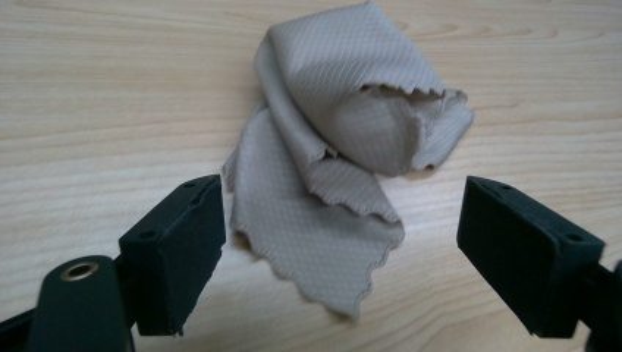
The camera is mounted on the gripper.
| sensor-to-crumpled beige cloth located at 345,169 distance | 14.2 cm |
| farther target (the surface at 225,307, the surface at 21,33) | the surface at 21,33 |
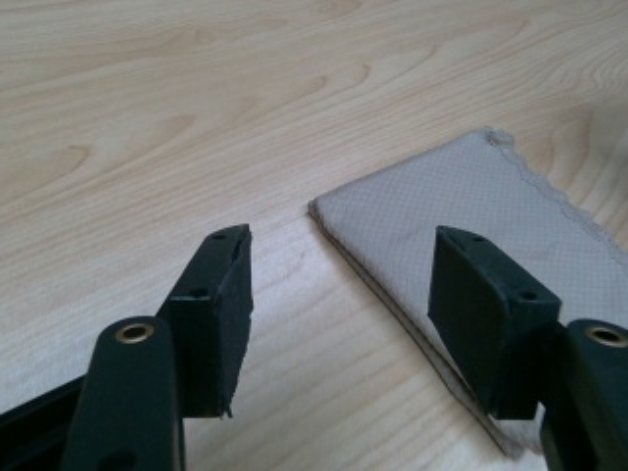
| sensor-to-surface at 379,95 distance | 24.8 cm |
